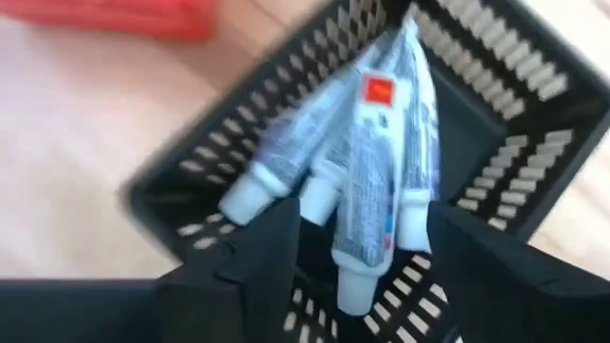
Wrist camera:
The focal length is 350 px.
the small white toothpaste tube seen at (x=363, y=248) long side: 99 mm
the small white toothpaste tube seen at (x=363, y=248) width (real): 24 mm
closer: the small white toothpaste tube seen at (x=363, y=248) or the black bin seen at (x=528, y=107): The small white toothpaste tube
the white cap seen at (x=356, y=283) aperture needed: 15 mm
